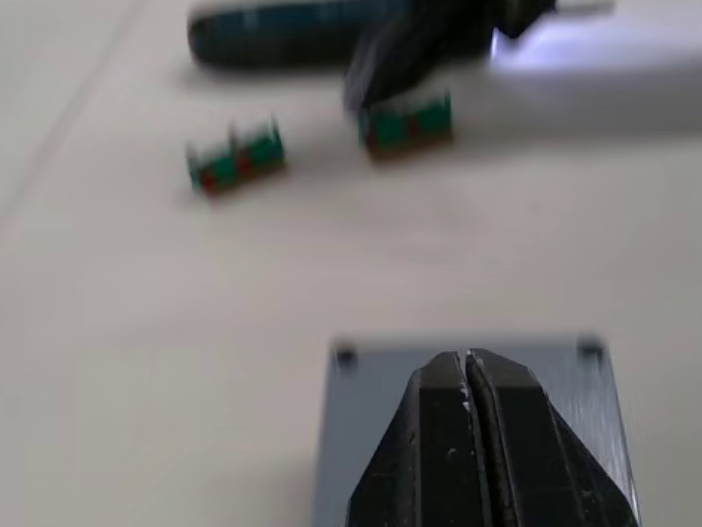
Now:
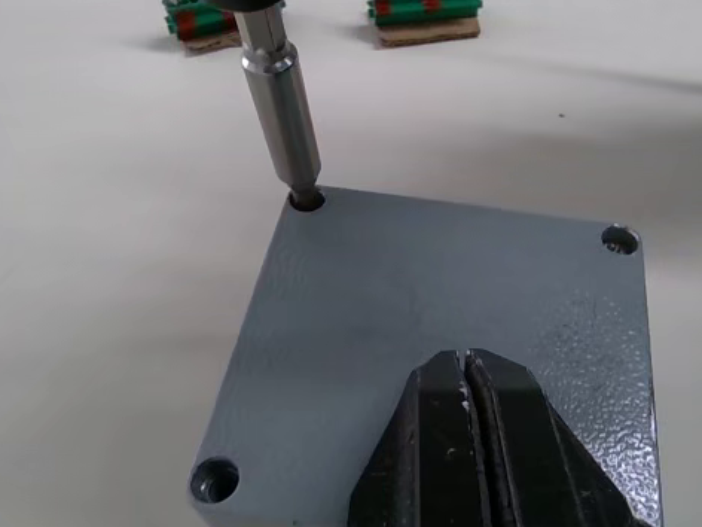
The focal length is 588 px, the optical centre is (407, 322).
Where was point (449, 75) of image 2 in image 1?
[436, 188]
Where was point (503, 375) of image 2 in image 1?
on the gripper
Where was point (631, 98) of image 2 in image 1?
[593, 185]
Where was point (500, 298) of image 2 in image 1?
hidden
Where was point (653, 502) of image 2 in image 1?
out of view
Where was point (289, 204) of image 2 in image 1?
[331, 364]
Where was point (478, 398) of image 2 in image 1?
on the gripper
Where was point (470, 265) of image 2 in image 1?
hidden
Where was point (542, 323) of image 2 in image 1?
hidden
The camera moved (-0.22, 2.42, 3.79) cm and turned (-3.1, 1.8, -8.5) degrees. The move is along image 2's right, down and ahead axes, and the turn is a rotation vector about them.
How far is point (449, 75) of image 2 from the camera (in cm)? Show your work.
Match in image 1: (436, 188)
Lens distortion: small
Without the rotation = (436, 188) rotated by (3.1, -1.8, 8.5) degrees = (440, 159)
Disparity in y = 159 - 75 = 84 px
Pixels from centre = 159 - 322 = -163 px
Depth = (focal length · move down - pixels from centre · move ahead) / disparity = (588 · 2.42 - (-163) · 3.79) / 84 = (1422.96 - (-617.77)) / 84 = 2040.73 / 84 = 24.3 cm
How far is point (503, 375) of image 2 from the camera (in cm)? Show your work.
Match in image 1: it moves with the camera, so can't triangulate
Depth ≈ 9.4 cm
